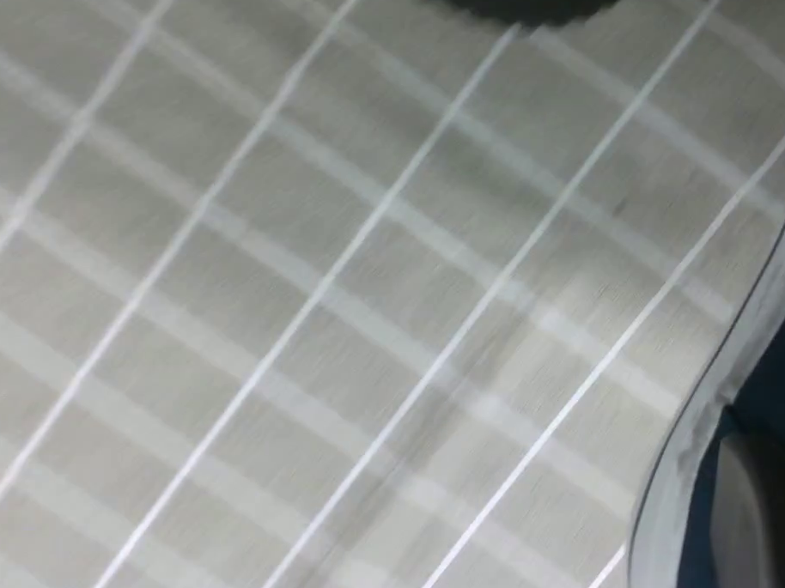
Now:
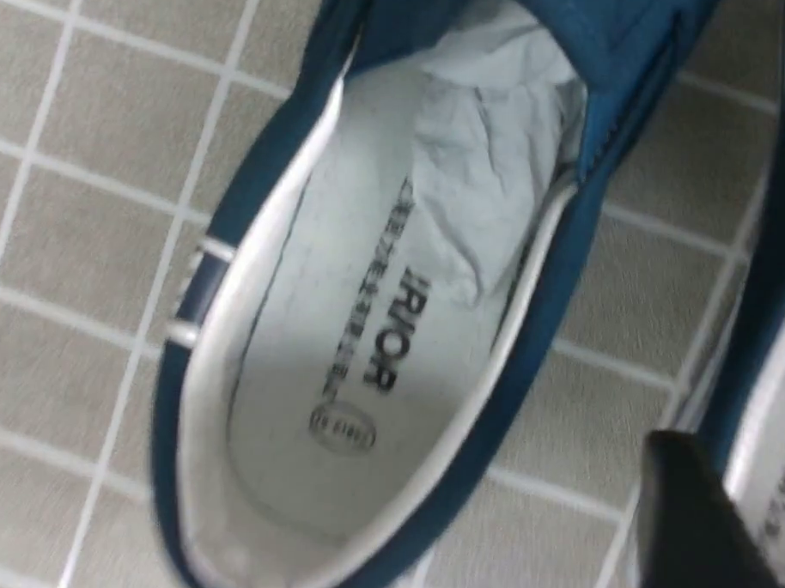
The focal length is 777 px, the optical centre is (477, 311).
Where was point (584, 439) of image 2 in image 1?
out of view
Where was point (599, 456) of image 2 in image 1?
out of view
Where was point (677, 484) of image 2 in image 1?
on the gripper
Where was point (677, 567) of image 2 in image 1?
on the gripper
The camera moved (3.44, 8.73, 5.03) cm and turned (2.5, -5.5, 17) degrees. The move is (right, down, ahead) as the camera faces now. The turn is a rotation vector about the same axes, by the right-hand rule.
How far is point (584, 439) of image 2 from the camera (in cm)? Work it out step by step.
Match in image 1: out of view, so can't triangulate
Depth ≈ 21.4 cm
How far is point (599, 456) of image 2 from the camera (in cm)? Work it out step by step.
Match in image 1: out of view, so can't triangulate
Depth ≈ 21.3 cm
